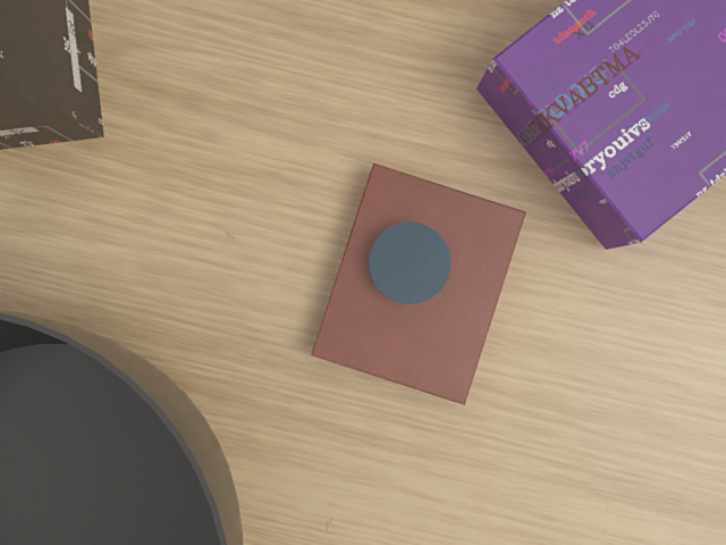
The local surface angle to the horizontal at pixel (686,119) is 0°.
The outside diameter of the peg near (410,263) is 27 mm.
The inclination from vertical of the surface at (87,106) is 0°.
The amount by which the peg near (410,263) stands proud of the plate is 6 mm.
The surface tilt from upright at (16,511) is 90°.
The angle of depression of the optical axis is 88°.
